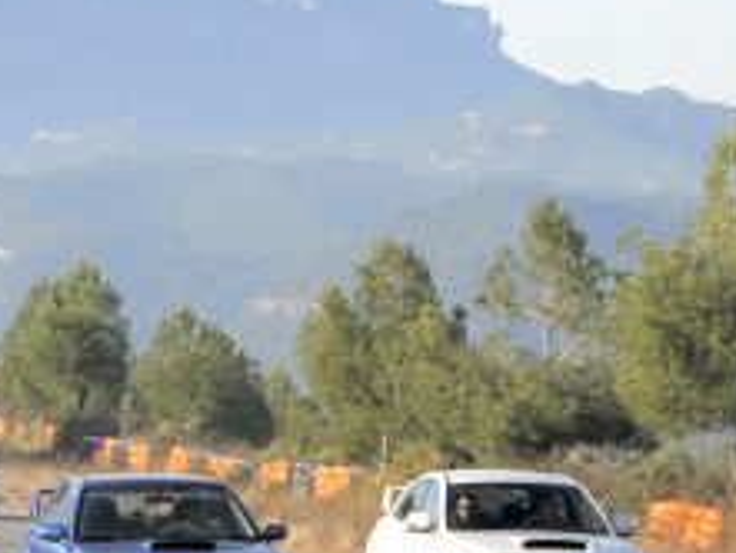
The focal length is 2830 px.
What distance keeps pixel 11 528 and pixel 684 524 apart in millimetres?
13844

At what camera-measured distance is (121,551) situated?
20.4m

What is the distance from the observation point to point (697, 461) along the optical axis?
157 feet

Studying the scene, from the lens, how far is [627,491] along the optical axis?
4072 cm

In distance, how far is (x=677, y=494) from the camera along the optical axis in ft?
130

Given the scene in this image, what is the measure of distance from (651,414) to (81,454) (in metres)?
27.8

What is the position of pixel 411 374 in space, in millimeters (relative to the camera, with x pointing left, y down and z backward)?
(-1214, 2754, -79399)

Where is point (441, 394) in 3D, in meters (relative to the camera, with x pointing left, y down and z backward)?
(-1.91, 3.08, -73.83)

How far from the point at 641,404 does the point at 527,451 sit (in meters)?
16.1

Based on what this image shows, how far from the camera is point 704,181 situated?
2089 inches

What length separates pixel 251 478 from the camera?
5479 cm

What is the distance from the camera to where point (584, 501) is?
23.3 m

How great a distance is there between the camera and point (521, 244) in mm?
75538

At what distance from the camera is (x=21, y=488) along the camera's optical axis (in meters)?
60.6

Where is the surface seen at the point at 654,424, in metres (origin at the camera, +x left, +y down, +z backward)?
(-5.35, 2.77, -52.91)
